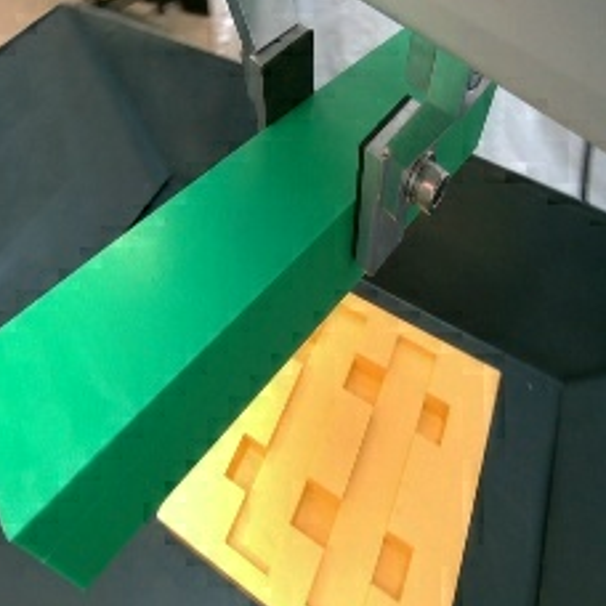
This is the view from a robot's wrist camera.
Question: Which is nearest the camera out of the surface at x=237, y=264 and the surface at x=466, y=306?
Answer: the surface at x=237, y=264

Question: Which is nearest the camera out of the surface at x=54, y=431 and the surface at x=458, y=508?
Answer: the surface at x=54, y=431

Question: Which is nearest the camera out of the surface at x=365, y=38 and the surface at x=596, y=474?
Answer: the surface at x=596, y=474

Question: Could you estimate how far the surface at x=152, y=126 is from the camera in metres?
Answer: 0.552 metres

